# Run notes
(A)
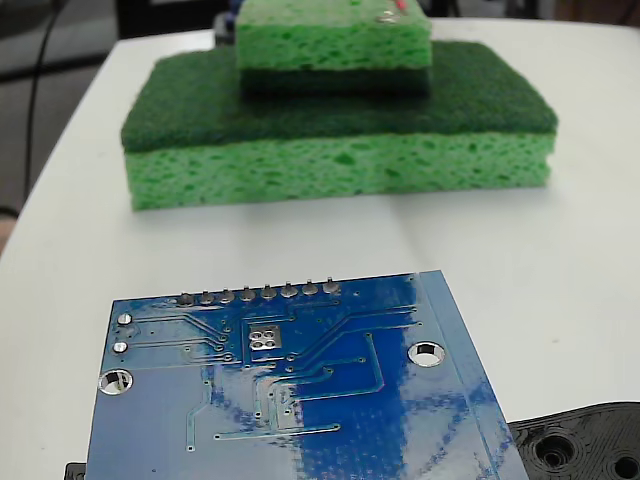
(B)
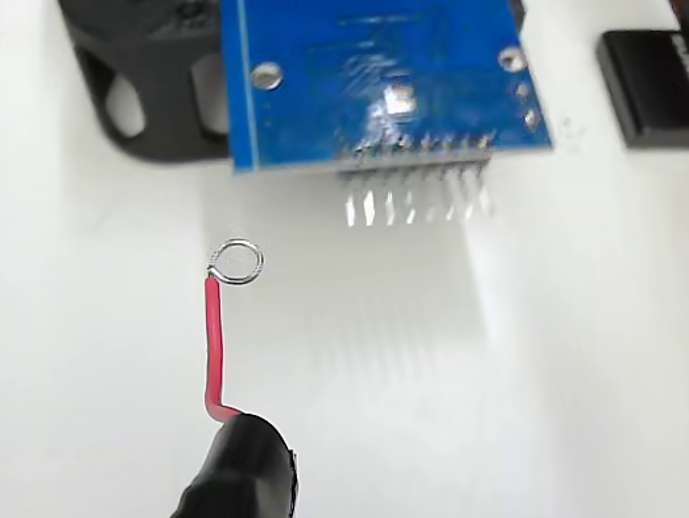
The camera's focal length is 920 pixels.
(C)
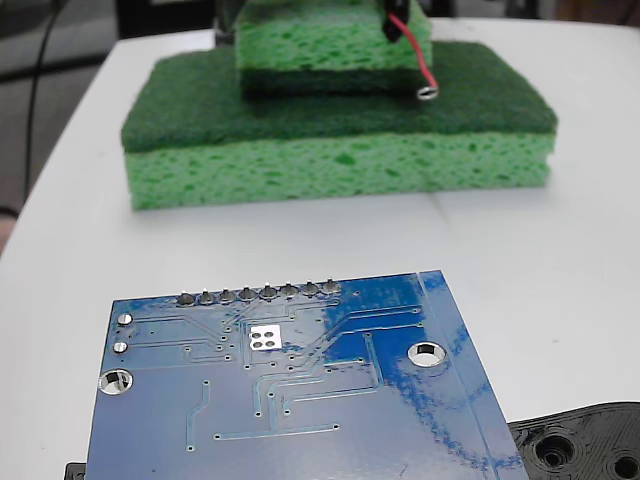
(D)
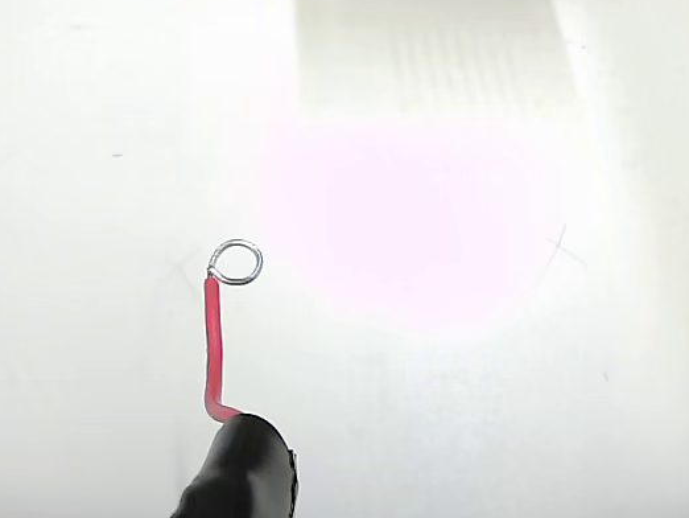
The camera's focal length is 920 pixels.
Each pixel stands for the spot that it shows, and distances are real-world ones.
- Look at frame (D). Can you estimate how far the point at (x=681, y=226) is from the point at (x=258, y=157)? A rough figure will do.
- I get 13cm.
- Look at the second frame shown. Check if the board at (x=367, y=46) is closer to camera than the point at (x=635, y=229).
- Yes.
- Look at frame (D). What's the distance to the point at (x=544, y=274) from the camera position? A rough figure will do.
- Close to 26cm.
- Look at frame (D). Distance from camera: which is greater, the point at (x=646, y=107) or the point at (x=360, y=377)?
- The point at (x=646, y=107).
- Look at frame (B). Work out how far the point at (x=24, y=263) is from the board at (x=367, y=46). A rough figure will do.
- Roughly 14cm.
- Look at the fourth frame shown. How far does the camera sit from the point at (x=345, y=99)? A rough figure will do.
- It's roughly 28cm from the lens.
